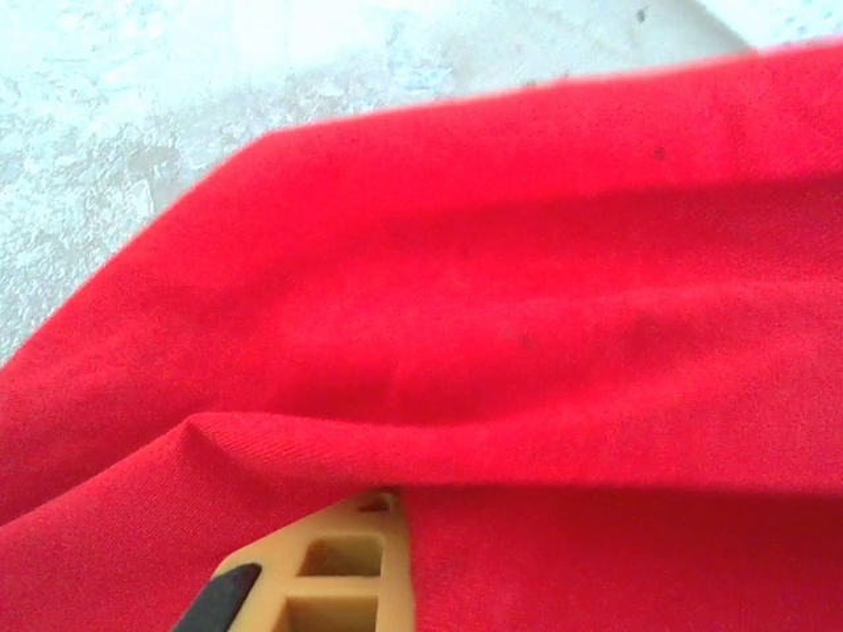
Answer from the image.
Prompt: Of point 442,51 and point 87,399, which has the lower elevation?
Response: point 442,51

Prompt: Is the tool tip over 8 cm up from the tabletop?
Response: yes

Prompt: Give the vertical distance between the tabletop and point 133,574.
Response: 7.4 cm

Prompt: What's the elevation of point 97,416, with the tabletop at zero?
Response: 5.6 cm

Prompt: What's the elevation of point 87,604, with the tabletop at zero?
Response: 7.0 cm

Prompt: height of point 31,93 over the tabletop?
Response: 0.0 cm

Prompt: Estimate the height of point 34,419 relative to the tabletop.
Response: 5.4 cm

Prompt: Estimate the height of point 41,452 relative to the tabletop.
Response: 5.1 cm

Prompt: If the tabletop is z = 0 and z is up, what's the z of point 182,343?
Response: 6.4 cm

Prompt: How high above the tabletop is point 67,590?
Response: 7.0 cm

